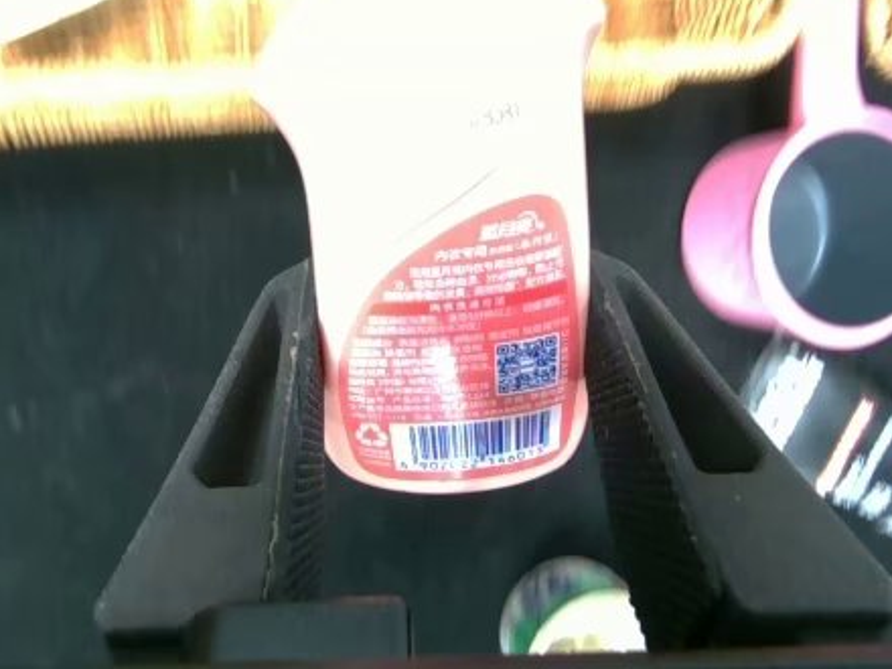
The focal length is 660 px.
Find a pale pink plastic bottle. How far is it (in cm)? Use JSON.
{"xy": [420, 71], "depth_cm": 8.5}
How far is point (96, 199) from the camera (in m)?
0.24
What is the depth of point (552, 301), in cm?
9.8
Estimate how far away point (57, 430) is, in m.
0.25
